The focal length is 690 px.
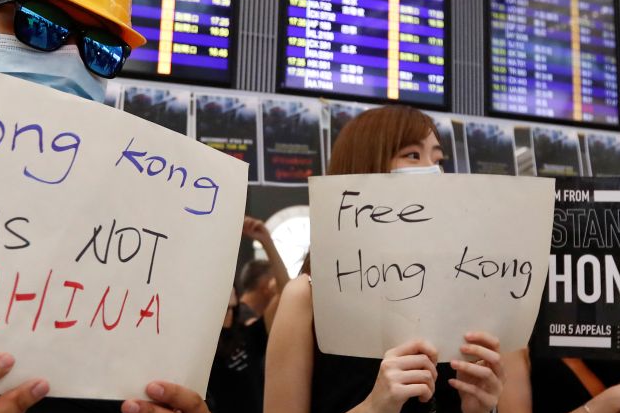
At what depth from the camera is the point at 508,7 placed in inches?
136

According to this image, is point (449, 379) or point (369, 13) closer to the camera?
point (449, 379)

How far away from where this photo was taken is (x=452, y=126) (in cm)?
322

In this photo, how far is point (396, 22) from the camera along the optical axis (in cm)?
322

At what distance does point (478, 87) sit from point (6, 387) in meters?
2.95

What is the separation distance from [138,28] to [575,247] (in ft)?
6.68

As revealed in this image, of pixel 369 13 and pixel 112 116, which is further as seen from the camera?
pixel 369 13

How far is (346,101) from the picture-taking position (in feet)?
10.1

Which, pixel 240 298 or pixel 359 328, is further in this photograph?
pixel 240 298

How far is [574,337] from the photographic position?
54.2 inches

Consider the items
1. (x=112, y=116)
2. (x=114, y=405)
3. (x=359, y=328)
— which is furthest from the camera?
(x=359, y=328)

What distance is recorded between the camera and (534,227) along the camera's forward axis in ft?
3.75

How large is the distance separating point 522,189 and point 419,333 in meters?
0.29

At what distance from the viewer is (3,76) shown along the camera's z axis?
714mm

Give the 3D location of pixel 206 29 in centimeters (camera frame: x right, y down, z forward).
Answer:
(-44, -75, 292)

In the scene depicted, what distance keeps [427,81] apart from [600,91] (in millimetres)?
1055

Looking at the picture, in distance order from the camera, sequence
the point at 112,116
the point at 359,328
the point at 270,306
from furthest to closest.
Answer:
the point at 270,306, the point at 359,328, the point at 112,116

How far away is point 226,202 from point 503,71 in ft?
9.18

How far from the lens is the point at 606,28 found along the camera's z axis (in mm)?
3661

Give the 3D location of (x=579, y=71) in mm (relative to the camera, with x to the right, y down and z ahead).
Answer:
(1436, -718, 3558)

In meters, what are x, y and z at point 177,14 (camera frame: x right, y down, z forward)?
(-0.55, -0.81, 2.89)

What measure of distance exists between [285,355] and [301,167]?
5.37 feet

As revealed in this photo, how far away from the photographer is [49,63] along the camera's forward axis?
38.2 inches
